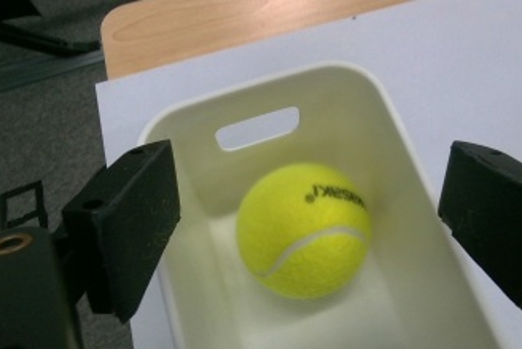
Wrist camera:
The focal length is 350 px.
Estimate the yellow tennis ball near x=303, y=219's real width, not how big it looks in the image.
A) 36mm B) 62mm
B)
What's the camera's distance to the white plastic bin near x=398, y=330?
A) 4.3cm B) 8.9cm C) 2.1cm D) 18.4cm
D)
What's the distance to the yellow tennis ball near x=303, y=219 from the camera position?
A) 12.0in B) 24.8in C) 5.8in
C)
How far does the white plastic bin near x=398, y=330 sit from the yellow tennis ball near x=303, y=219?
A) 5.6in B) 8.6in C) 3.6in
C)
